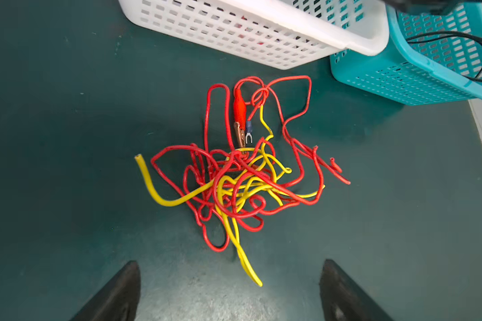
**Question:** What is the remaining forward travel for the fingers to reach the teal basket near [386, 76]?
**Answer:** It's 23.0 cm.

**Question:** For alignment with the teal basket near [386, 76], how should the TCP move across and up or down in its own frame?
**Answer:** The gripper should go 20.3 cm right and 3.4 cm up.

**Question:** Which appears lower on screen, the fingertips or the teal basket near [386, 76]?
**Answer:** The fingertips are lower in the picture.

